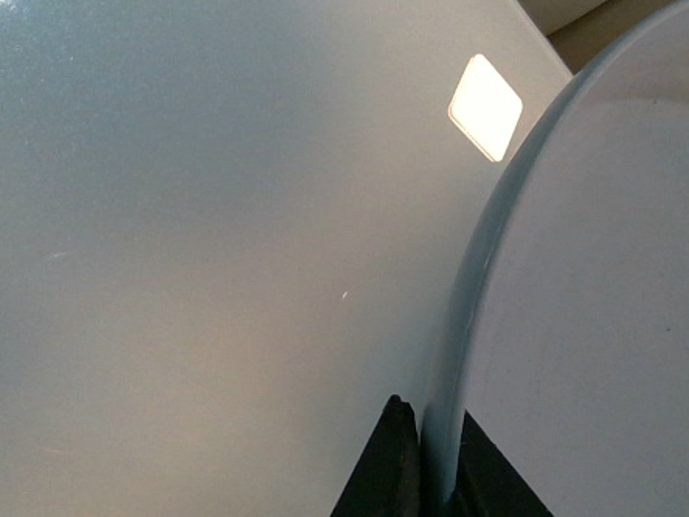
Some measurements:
Is the spot at (286, 280) more remote from the camera than the plate at (677, 368)?
Yep
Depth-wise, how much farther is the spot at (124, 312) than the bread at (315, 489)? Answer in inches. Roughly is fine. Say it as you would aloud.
No bread in this image
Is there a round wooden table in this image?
Nope
